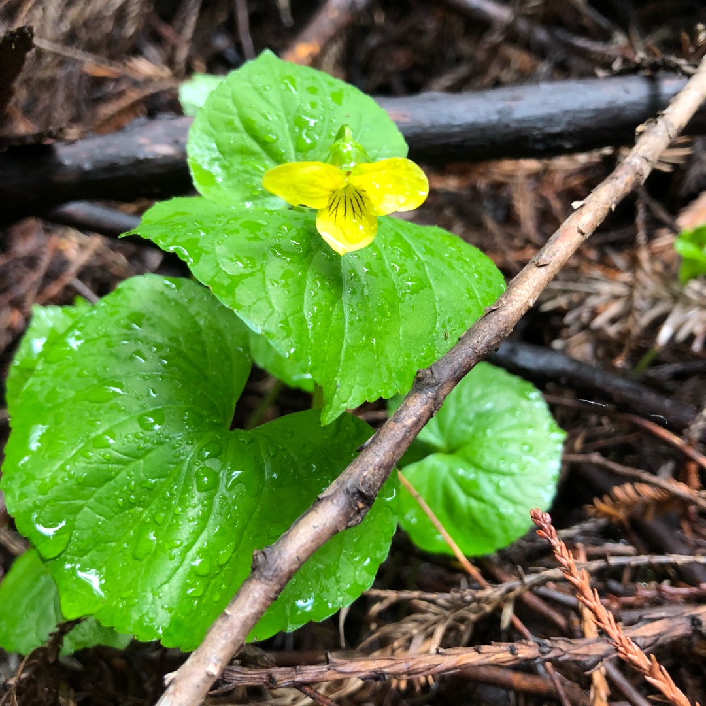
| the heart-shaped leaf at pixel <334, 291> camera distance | 5 in |
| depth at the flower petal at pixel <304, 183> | 4 in |
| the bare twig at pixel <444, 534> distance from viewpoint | 6 in |
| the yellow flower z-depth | 5 in |
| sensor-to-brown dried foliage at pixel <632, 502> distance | 6 in |
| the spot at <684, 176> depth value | 9 in |
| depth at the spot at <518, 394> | 7 in |
